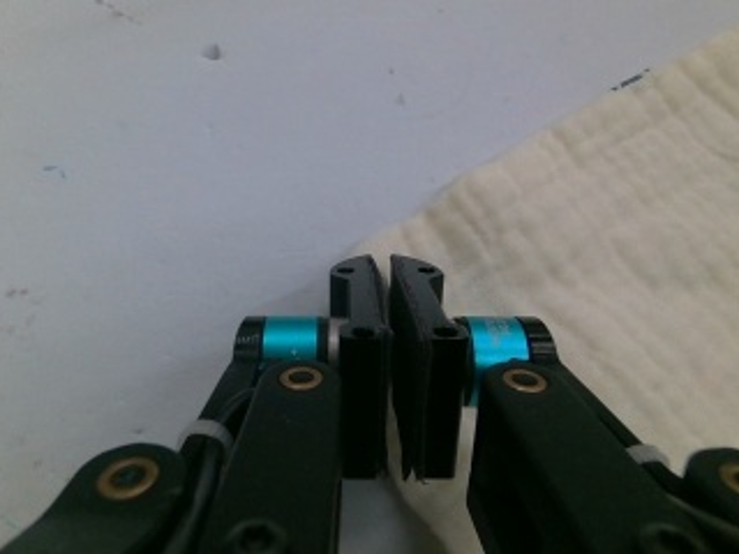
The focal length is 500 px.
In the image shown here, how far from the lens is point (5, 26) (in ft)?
0.47

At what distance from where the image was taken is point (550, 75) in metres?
0.16

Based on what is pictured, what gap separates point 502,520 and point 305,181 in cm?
9.1

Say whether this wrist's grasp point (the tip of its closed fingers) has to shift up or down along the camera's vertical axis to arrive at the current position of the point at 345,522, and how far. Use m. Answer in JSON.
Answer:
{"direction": "down", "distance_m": 0.040}

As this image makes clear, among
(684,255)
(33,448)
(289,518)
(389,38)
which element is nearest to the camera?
(289,518)

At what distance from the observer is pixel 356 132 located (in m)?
0.14

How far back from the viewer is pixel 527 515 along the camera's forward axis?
6.5cm

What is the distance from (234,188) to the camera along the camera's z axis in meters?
0.13

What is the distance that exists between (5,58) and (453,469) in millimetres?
164

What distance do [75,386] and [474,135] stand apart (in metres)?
0.12

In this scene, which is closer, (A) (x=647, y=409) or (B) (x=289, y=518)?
(B) (x=289, y=518)

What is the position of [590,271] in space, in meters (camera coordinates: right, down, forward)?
(0.054, -0.001, 0.128)

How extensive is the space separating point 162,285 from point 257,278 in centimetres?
2.2

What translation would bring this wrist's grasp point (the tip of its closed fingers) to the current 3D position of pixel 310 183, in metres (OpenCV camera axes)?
(-0.017, -0.031, 0.017)

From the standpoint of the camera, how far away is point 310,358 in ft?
0.26

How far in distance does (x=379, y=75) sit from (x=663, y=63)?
0.317 feet

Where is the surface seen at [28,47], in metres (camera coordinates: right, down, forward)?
(-0.102, -0.069, 0.141)

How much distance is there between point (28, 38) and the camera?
14.3 centimetres

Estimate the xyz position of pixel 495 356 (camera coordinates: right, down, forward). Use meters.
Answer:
(0.020, 0.013, 0.080)

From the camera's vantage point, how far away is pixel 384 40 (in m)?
0.16

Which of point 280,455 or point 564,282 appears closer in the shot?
point 280,455

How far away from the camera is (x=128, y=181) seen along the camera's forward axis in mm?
123

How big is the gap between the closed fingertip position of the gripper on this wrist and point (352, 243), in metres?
0.02

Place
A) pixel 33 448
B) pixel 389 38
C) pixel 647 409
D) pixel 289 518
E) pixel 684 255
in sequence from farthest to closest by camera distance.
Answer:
pixel 389 38 > pixel 684 255 > pixel 647 409 > pixel 33 448 > pixel 289 518

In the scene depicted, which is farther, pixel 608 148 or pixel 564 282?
pixel 608 148

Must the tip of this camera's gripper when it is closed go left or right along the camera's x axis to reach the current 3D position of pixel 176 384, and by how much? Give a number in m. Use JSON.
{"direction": "left", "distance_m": 0.042}
